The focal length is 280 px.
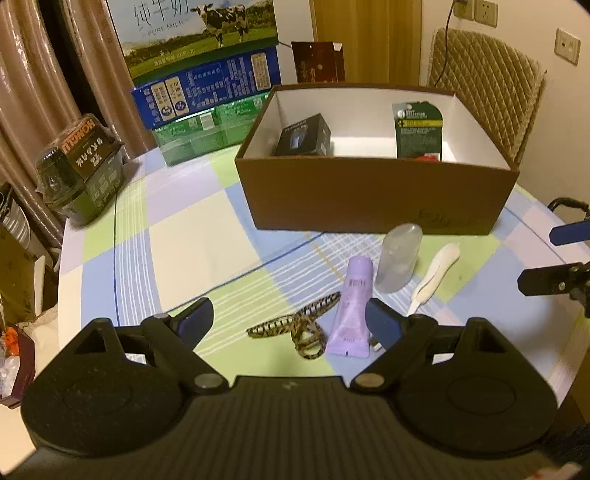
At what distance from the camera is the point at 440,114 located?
1.276 feet

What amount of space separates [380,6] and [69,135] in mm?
957

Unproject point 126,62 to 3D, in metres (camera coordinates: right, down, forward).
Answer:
(-0.288, -0.306, 0.350)

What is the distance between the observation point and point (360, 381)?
60 mm

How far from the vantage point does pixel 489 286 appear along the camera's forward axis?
0.28m

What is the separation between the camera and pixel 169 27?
332mm

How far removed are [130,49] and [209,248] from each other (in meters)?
0.38

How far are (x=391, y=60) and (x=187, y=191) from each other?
84.7cm

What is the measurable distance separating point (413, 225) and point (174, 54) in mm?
464

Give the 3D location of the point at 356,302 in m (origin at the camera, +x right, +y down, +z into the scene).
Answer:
(0.070, 0.071, 0.281)

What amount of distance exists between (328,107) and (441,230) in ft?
0.99

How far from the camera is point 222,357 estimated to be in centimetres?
28.3

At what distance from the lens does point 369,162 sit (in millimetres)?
274

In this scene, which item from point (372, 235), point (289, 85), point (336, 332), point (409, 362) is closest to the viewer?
point (409, 362)

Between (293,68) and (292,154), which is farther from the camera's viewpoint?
(293,68)

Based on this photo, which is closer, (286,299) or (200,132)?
(286,299)

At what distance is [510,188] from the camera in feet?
0.84

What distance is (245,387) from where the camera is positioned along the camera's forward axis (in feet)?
0.19

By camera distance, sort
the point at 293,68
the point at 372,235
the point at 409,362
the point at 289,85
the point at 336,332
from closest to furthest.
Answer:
1. the point at 409,362
2. the point at 336,332
3. the point at 372,235
4. the point at 289,85
5. the point at 293,68

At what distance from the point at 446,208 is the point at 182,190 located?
17.18 inches

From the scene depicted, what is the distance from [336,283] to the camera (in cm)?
32.6

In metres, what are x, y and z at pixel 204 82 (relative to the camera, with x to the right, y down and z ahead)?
(-0.158, -0.285, 0.437)
